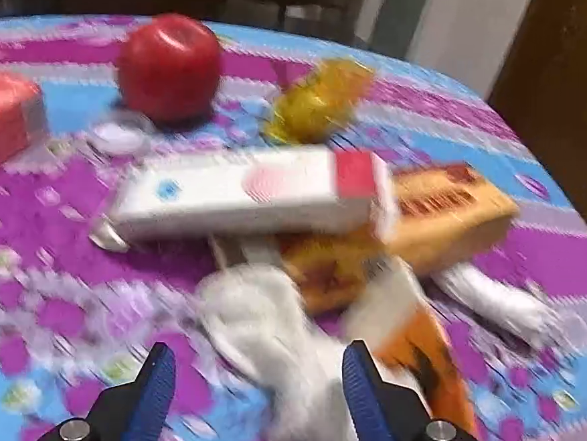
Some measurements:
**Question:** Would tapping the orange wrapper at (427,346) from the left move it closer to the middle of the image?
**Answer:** no

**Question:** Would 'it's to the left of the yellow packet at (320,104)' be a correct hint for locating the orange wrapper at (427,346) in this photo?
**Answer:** no

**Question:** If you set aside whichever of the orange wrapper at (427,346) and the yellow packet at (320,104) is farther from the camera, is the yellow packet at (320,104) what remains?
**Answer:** no

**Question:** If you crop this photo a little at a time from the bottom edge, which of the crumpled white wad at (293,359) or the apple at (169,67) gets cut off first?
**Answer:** the crumpled white wad

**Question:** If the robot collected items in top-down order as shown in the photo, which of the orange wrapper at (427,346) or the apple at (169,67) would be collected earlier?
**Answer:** the apple

